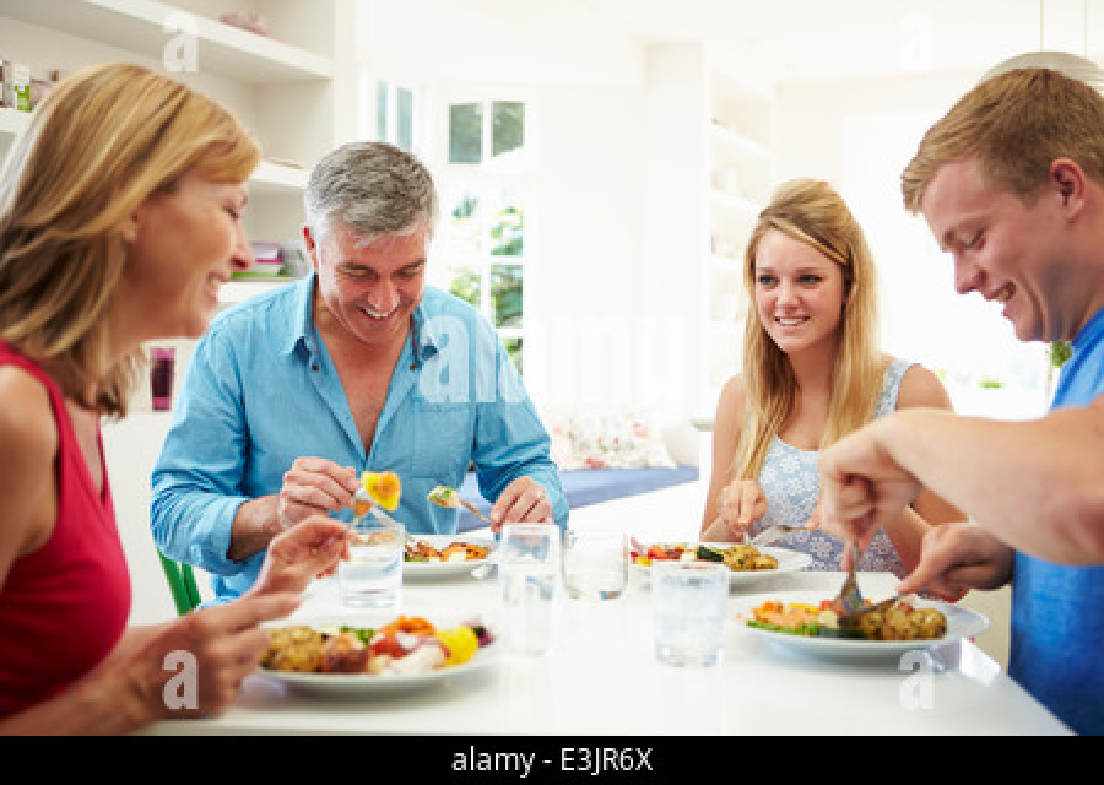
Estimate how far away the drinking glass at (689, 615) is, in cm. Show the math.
Edges: (693, 562), (692, 667)
Physical span ≈ 11.6 cm
Span in the image = √((693 − 692)² + (667 − 562)²) = 105 px
Focal length ≈ 1110 px
Depth = focal length × physical span / span in the image = 1110 × 11.6 / 105 = 122.6 cm
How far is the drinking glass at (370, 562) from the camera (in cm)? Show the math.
Edges: (373, 513), (373, 611)
Physical span ≈ 12.8 cm
Span in the image = 611 − 513 = 98 px
Depth = focal length × physical span / span in the image = 1110 × 12.8 / 98 = 145.0 cm
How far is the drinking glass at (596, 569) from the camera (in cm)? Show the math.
Edges: (596, 530), (596, 600)
Physical span ≈ 9.7 cm
Span in the image = 600 − 530 = 70 px
Depth = focal length × physical span / span in the image = 1110 × 9.7 / 70 = 153.8 cm
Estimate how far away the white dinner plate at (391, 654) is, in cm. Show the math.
Edges: (260, 666), (495, 646)
Physical span ≈ 22.7 cm
Span in the image = √((495 − 260)² + (666 − 646)²) = 236 px
Depth = focal length × physical span / span in the image = 1110 × 22.7 / 236 = 106.8 cm
